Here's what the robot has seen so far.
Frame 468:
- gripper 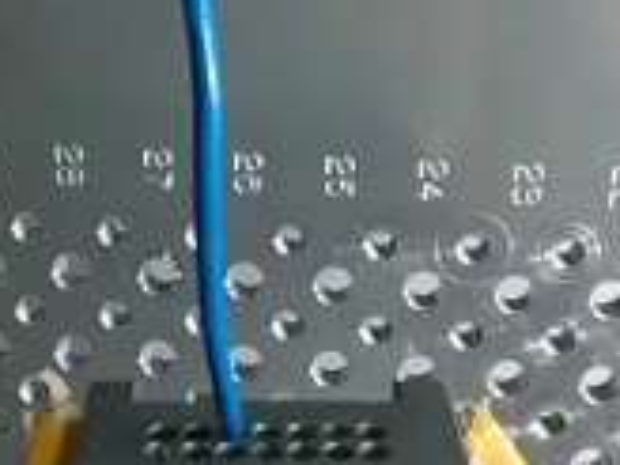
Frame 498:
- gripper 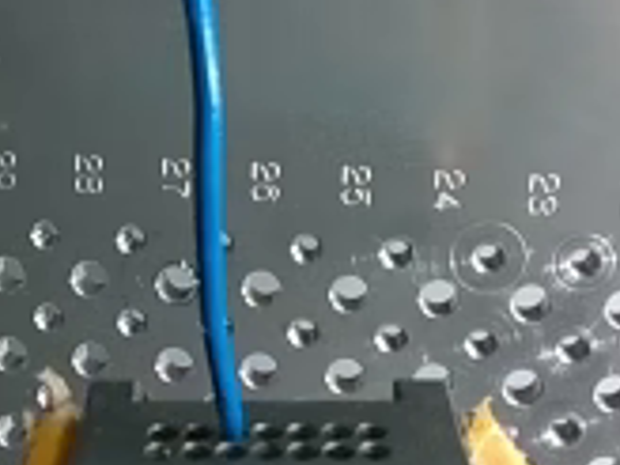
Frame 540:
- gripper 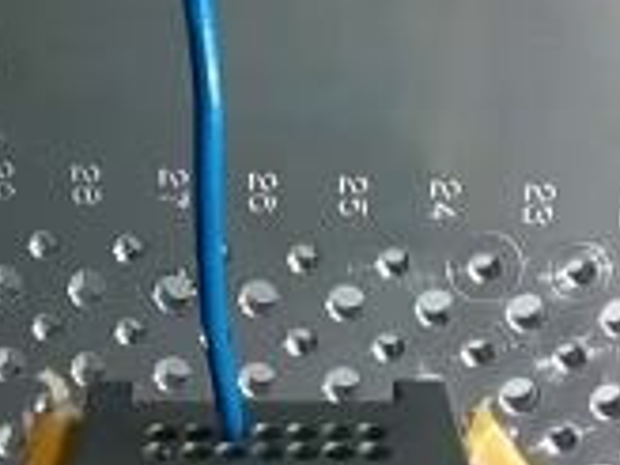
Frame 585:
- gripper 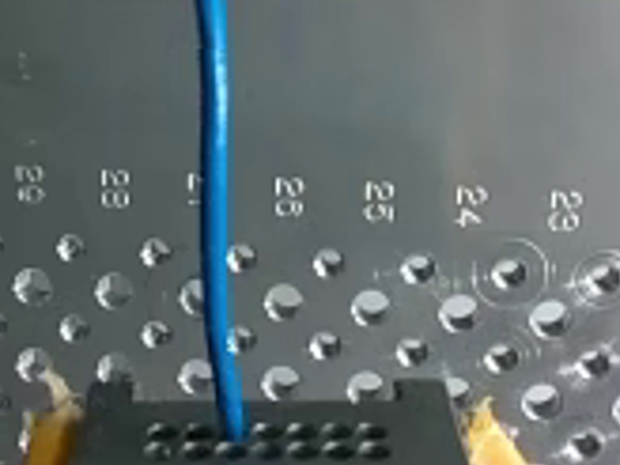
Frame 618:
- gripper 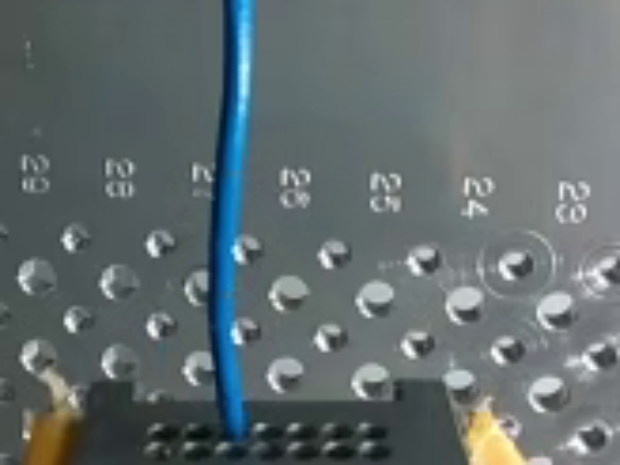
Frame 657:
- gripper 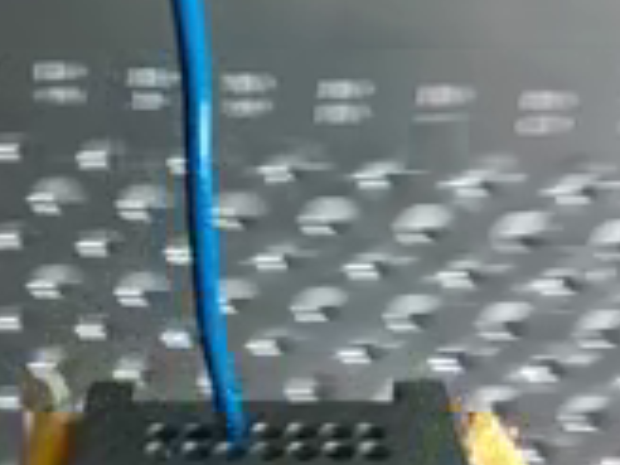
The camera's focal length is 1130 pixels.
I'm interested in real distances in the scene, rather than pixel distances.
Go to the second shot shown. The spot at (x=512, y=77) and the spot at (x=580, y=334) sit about 59 mm from each other.
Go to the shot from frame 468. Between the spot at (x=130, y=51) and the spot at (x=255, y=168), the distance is 37 mm.
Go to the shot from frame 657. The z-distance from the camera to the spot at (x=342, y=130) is 236 mm.
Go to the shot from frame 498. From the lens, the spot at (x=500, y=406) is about 261 mm away.
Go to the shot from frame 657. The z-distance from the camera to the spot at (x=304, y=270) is 246 mm.
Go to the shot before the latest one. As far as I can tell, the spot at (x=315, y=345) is 264 mm from the camera.
